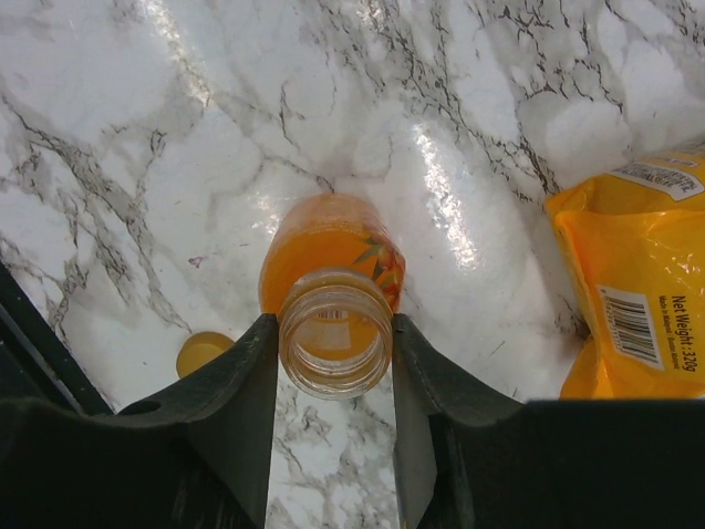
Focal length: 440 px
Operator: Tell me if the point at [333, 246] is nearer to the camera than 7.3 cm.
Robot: no
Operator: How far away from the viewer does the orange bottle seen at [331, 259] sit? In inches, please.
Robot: Approximately 6.3 in.
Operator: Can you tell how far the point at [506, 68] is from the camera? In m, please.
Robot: 0.215 m, roughly.
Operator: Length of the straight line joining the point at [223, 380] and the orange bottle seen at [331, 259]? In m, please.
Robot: Best guess: 0.077 m.
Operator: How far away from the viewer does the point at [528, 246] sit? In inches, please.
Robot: That's 9.8 in.
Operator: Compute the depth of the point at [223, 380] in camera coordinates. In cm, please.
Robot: About 9.0 cm.
